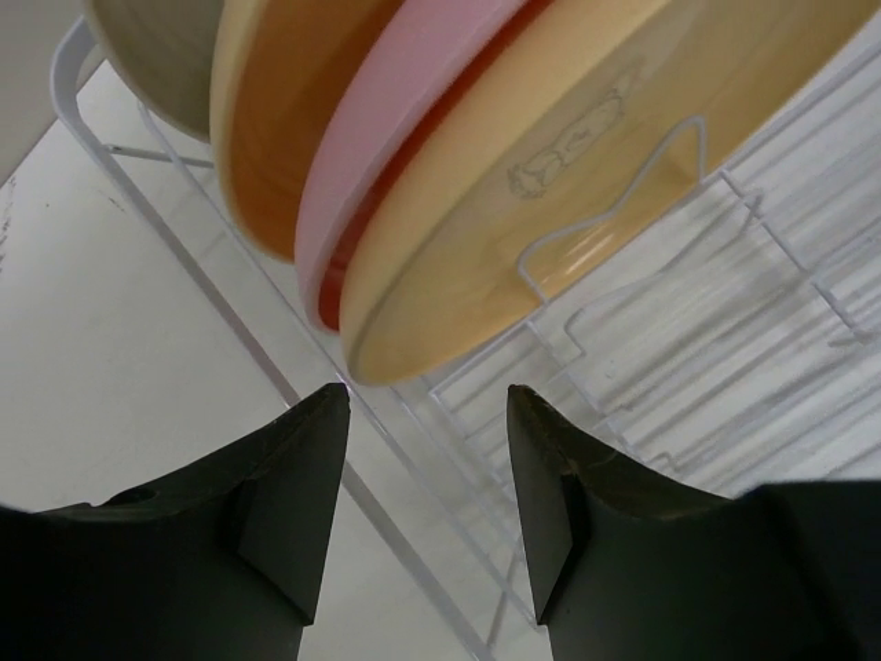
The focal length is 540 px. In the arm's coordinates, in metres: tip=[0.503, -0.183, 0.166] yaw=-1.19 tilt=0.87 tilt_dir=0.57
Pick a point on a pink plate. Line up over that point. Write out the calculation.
Pink plate: at (432, 37)
Going straight down, the gripper lands at: (493, 357)
Offset right in the image ≈ 0.018 m, after correcting for the viewing angle (in raw pixels, the point is left of the landing spot)
Offset up in the image ≈ 0.066 m
Image right, in the arm's axes = (cos(yaw), sin(yaw)) = (cos(-1.19), sin(-1.19)) = (0.372, -0.928)
Image up, in the arm's axes = (-sin(yaw), cos(yaw)) = (0.928, 0.372)
Move = offset right × image right + offset up × image up = 0.018 × (0.372, -0.928) + 0.066 × (0.928, 0.372) = (0.068, 0.008) m
Goal = tip + move = (0.503, -0.183) + (0.068, 0.008) = (0.571, -0.175) m
Length of the move = √(0.068² + 0.008²) = 0.068 m
Lined up to begin with (within 0.02 m)? 0.068 ≥ 0.02, so no
